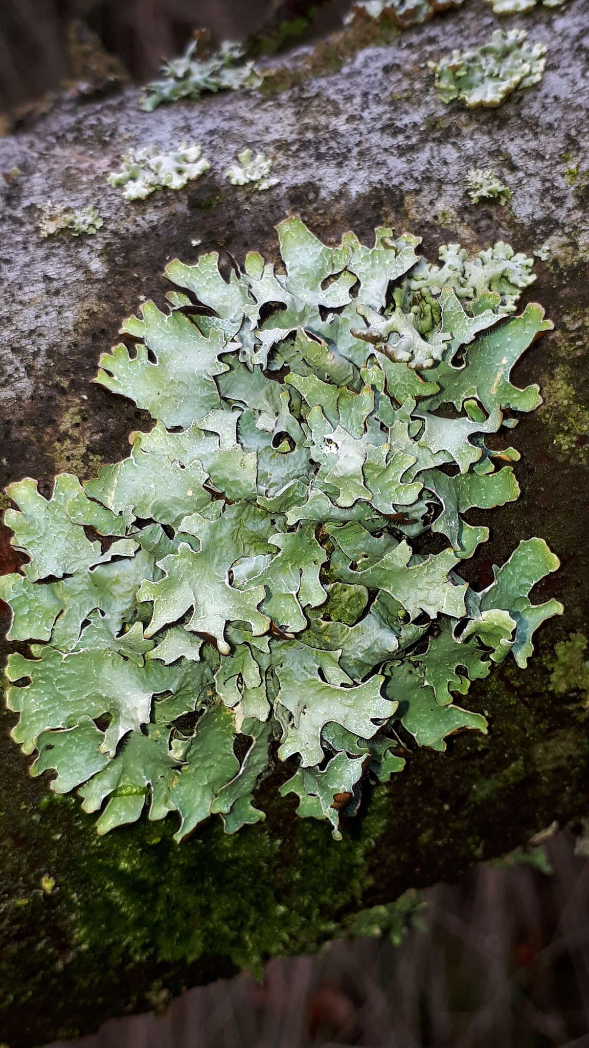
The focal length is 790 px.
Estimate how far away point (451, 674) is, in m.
0.099
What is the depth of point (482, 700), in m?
0.107
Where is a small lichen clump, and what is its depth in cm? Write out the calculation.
Location: (201, 75)
Edges: (145, 90), (253, 62)
Size in the image = sqrt((253 - 145)^2 + (90 - 62)^2) = 112 px
Physical size ≈ 1.6 cm
Depth = focal length * physical size / size in the image = 790 * 1.6 / 112 = 11.3 cm
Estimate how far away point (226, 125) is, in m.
0.110
